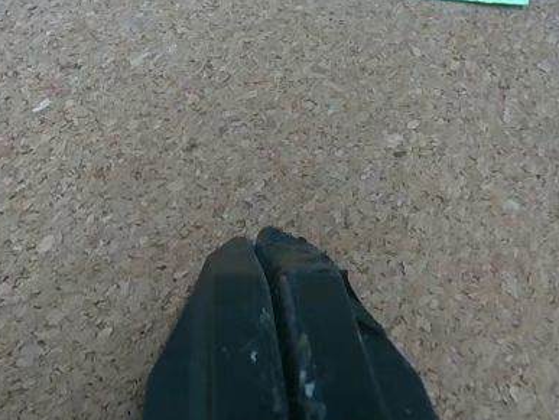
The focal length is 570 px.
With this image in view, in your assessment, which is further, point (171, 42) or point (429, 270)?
point (171, 42)

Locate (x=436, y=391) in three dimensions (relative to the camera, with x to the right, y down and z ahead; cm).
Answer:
(2.6, 3.0, 9.7)

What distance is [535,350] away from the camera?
10.4cm

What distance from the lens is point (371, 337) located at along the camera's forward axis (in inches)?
3.00

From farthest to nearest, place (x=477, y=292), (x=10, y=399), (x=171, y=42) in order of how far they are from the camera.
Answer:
(x=171, y=42), (x=477, y=292), (x=10, y=399)

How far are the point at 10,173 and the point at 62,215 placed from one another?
0.016 metres

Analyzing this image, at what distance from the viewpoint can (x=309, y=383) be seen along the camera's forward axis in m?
0.062

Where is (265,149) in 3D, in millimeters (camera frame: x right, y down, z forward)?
(-3, -13, 121)

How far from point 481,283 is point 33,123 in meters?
0.096

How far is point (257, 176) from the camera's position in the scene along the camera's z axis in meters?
0.117

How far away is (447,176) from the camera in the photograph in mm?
123

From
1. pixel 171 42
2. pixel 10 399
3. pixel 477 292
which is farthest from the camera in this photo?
pixel 171 42

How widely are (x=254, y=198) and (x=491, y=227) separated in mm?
47

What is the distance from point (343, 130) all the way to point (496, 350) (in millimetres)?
53

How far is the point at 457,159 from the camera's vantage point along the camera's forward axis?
0.413 feet

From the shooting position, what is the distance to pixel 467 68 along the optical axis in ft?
0.466

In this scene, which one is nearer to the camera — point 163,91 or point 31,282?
point 31,282

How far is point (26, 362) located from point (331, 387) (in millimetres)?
56

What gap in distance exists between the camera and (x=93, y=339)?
95mm

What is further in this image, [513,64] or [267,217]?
[513,64]

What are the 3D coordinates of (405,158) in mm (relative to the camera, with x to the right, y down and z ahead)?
(26, -11, 124)

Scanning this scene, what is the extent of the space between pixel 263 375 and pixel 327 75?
89 millimetres

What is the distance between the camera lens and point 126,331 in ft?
0.315
